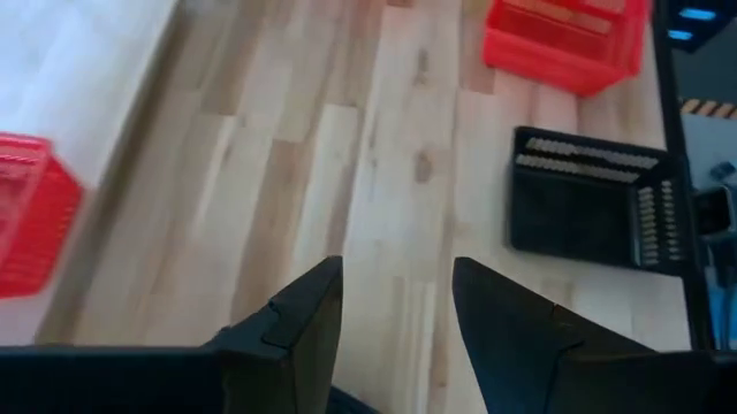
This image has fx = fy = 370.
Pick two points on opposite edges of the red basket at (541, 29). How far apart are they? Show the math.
True size ≈ 15.1 cm
Edge pixels: (484, 47), (641, 47)
Size in the image = 641 - 484 = 157 px
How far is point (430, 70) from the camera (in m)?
0.410
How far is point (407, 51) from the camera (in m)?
0.417
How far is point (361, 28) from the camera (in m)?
0.425
